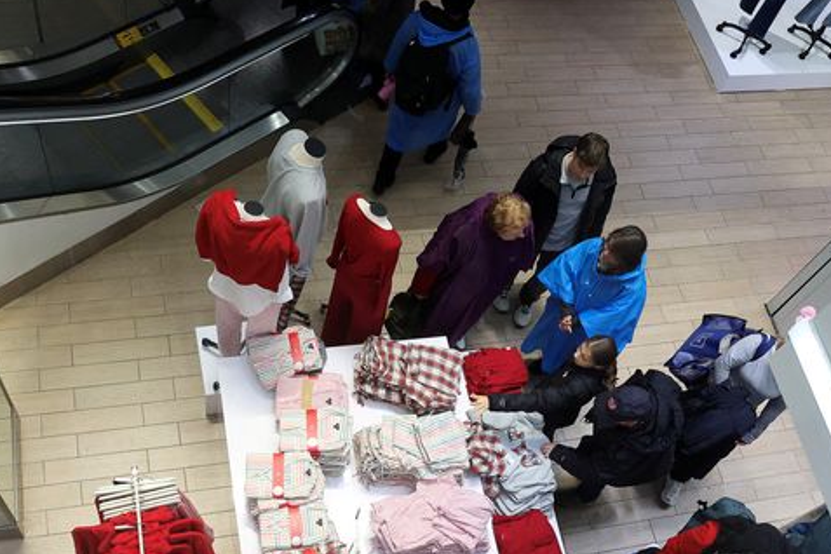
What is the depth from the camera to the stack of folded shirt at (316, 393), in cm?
537.5
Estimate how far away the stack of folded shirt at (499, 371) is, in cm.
578.1
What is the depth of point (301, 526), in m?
4.95
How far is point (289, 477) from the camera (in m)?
5.04
